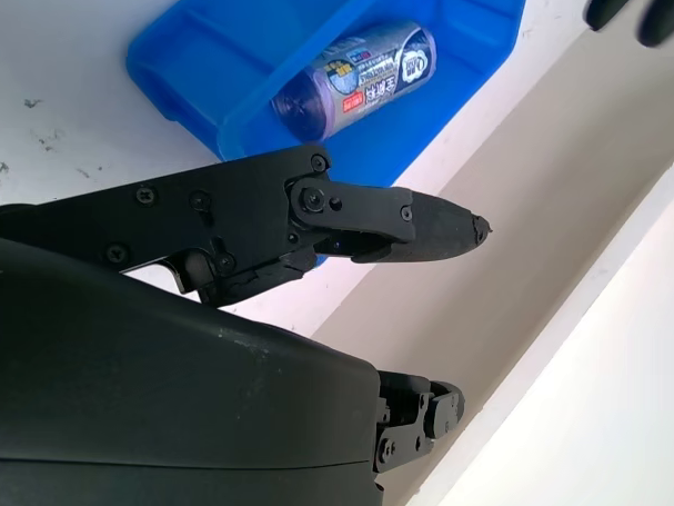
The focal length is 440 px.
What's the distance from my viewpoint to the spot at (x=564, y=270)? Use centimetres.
Roughly 66.6cm.
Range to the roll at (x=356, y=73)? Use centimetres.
25.4cm.
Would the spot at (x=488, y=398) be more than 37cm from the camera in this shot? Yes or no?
yes
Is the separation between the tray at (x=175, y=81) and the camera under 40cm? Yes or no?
yes
